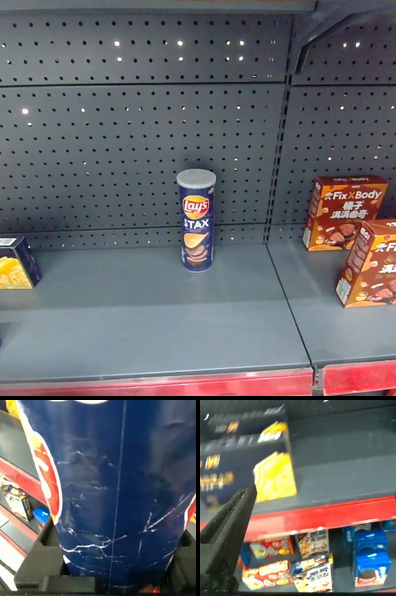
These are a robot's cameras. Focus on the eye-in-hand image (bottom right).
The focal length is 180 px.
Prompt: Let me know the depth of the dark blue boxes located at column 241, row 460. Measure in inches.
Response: 10.5 in.

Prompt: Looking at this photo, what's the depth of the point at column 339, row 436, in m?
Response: 0.488 m.

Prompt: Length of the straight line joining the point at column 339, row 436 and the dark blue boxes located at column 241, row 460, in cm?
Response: 31.6 cm.

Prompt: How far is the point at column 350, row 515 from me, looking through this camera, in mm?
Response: 295 mm.

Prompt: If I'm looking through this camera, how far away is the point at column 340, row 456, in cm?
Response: 40.1 cm.

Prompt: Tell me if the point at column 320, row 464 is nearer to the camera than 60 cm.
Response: Yes.

